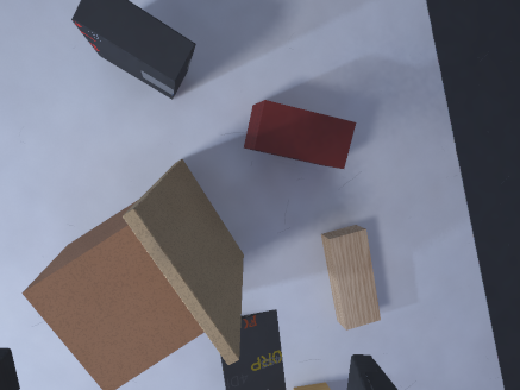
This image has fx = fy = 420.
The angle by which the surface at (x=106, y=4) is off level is 0 deg.
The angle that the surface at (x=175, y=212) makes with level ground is 77 deg.
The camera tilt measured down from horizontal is 76 deg.
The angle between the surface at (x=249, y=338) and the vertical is 78 deg.
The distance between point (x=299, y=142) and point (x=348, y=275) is 124 millimeters.
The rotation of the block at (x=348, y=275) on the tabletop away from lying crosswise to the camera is 77 deg.
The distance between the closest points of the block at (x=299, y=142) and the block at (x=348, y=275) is 57 millimeters.
